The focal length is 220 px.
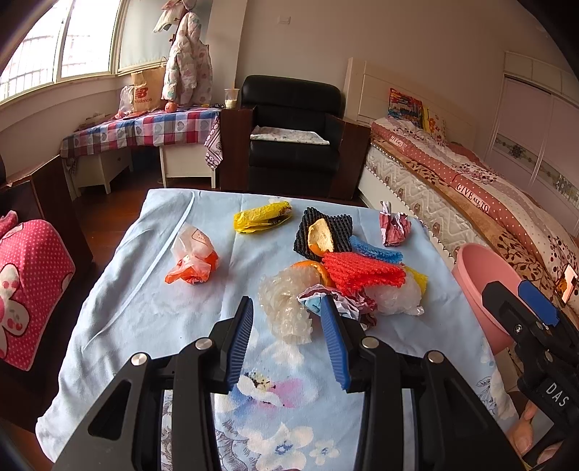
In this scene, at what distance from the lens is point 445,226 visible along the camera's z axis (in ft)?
2.37

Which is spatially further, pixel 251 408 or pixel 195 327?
pixel 195 327

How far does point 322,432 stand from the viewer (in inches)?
5.29

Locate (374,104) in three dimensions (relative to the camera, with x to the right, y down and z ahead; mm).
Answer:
(748, -1223, 1540)

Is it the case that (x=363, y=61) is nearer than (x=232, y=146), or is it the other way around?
(x=232, y=146)

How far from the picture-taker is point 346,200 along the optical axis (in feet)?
4.90

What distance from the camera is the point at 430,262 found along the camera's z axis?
0.32 metres

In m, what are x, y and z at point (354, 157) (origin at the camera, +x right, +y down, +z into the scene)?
(0.424, -0.566, 1.296)

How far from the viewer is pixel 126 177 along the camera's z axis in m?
1.45

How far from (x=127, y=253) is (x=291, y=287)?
22.0 centimetres

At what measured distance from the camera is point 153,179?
4.770ft

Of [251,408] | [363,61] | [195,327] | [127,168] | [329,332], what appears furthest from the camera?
[127,168]

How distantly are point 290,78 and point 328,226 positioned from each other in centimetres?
180.5

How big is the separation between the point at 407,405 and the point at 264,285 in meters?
0.19

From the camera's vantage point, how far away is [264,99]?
56.28 inches

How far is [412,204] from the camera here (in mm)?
929

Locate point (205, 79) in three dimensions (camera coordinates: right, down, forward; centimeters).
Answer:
(-62.3, -126.3, 125.5)

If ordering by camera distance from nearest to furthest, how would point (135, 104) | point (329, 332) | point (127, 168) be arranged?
point (329, 332) < point (135, 104) < point (127, 168)

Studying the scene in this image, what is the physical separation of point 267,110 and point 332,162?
2.216 ft

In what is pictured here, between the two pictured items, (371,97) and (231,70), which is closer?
(231,70)

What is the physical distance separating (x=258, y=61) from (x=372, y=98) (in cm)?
101.5

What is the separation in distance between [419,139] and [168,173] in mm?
1661

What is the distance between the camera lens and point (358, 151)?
1.28 m
